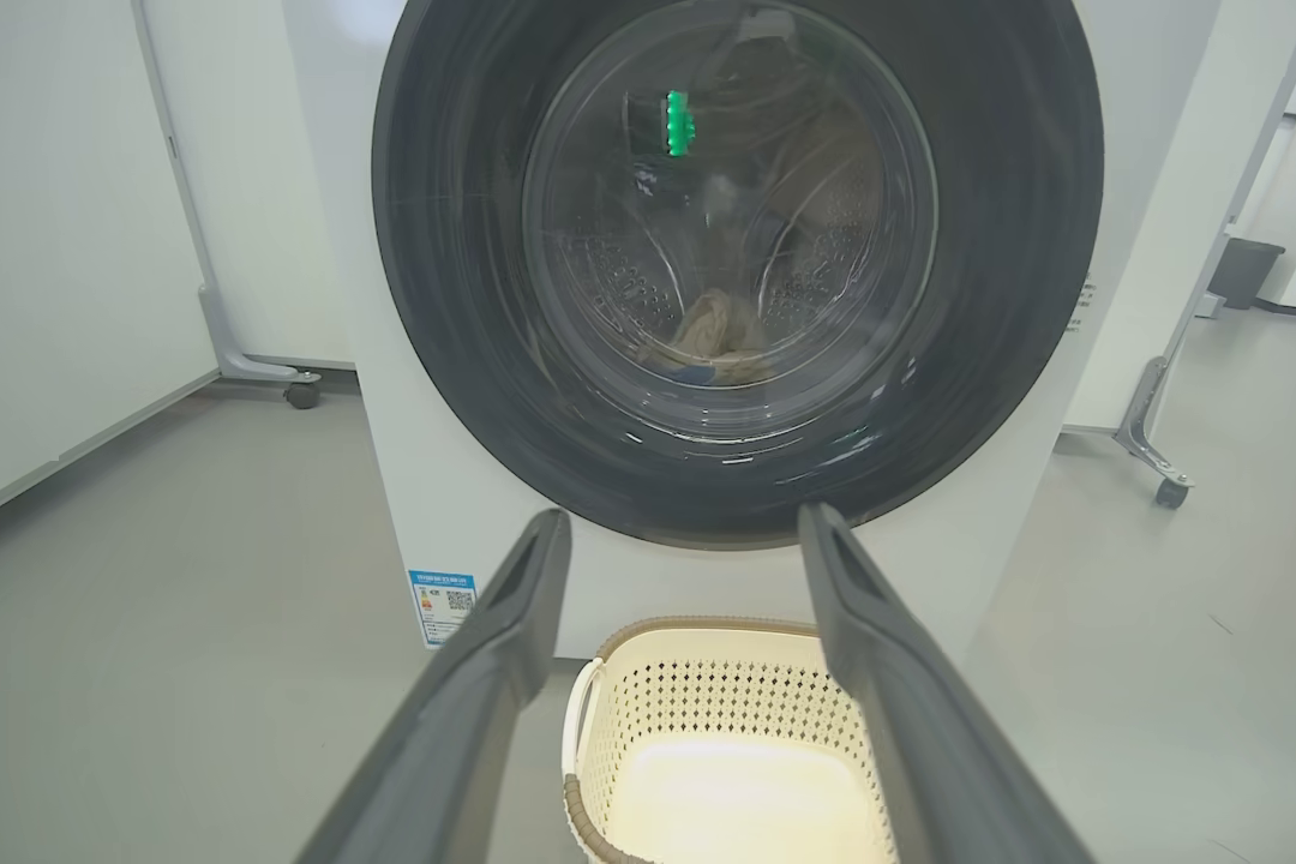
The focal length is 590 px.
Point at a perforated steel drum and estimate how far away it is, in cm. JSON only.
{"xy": [637, 276], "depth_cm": 43.2}
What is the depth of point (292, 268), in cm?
93.9
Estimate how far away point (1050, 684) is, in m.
0.628
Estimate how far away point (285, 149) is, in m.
0.848
